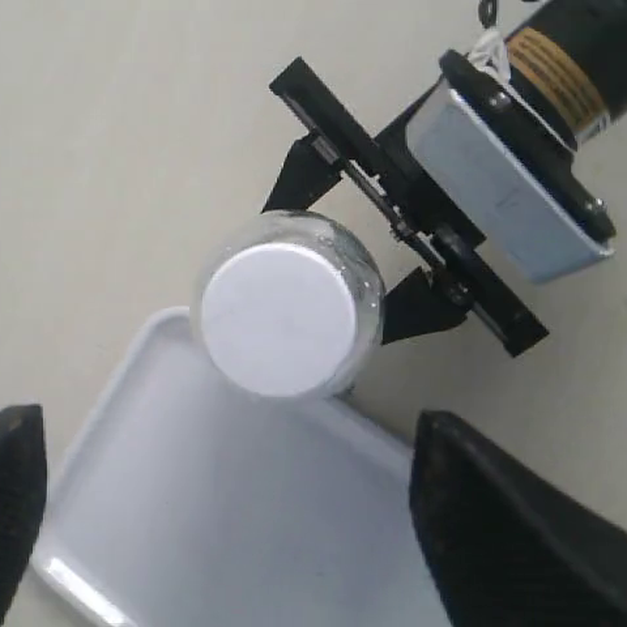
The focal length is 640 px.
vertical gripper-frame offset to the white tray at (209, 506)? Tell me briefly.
Should be 7.3 inches down.

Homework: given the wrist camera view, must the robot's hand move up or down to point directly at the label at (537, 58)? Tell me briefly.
Go up to aim at the label at (537, 58).

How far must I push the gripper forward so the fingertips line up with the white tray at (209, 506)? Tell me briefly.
8.3 inches ahead.

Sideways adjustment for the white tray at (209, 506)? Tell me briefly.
I'd say 0.5 inches to the left.

